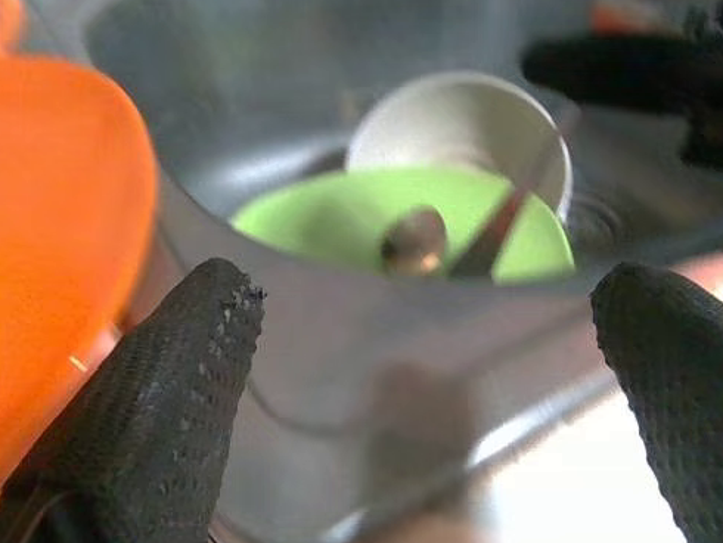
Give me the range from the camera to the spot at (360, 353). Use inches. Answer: 6.1 inches
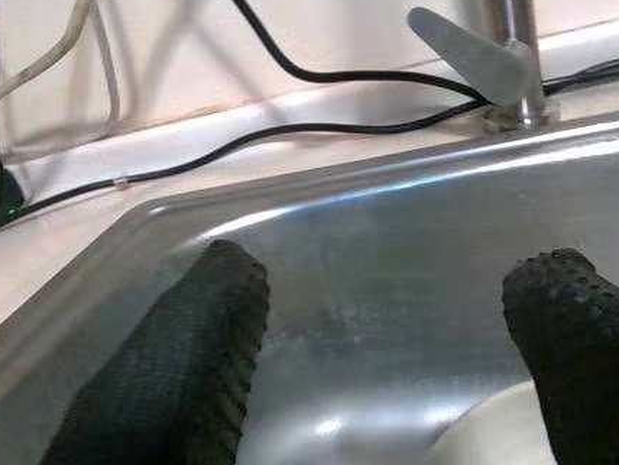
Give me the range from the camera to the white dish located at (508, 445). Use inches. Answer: 10.5 inches
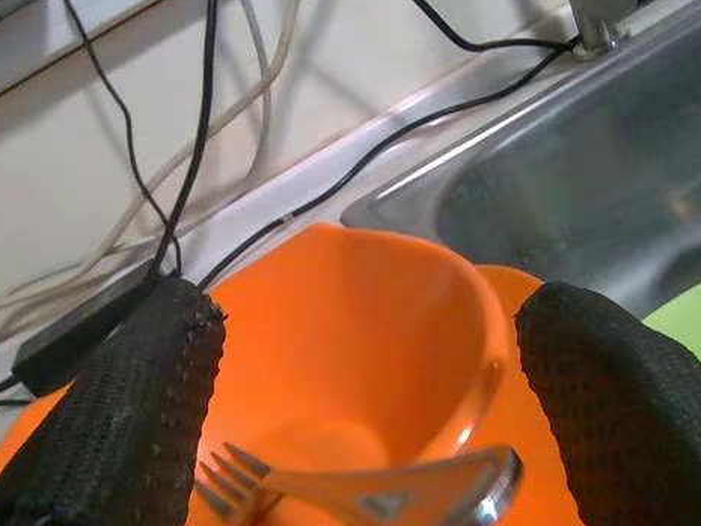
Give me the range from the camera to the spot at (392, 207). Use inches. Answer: 17.4 inches
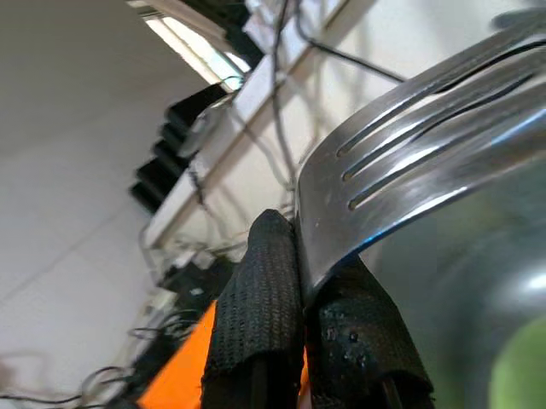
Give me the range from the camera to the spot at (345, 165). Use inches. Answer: 3.1 inches
